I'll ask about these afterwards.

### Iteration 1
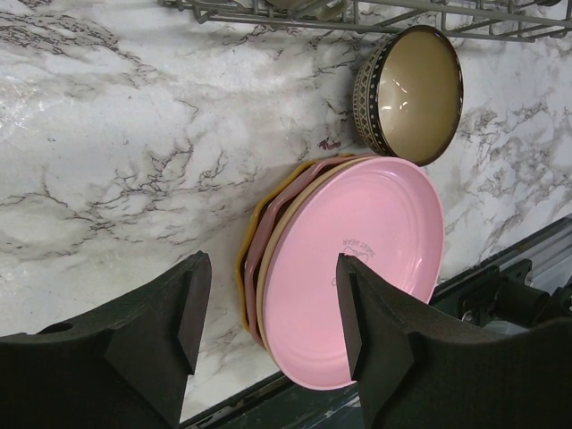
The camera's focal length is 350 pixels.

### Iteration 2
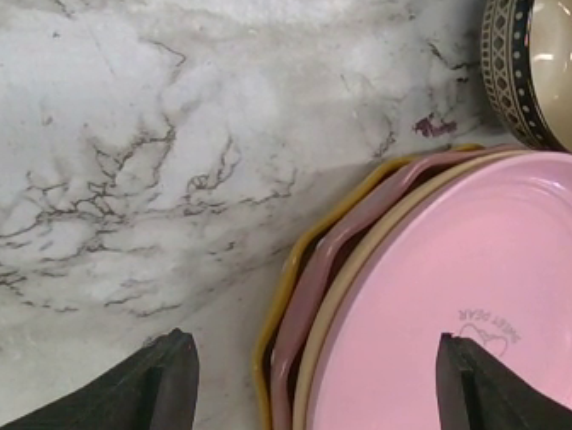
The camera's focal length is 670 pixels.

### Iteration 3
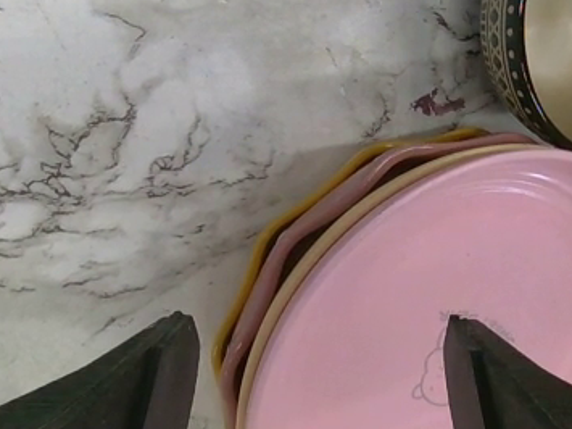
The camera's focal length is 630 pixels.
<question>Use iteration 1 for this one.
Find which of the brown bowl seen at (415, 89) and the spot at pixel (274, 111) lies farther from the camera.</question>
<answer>The brown bowl seen at (415, 89), by depth.</answer>
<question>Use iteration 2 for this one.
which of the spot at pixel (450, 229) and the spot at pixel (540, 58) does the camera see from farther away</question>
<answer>The spot at pixel (540, 58) is deeper.</answer>
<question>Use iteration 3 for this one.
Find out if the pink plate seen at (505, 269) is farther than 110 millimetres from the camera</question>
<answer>Yes.</answer>
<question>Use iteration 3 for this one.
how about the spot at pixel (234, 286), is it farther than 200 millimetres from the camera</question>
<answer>Yes.</answer>
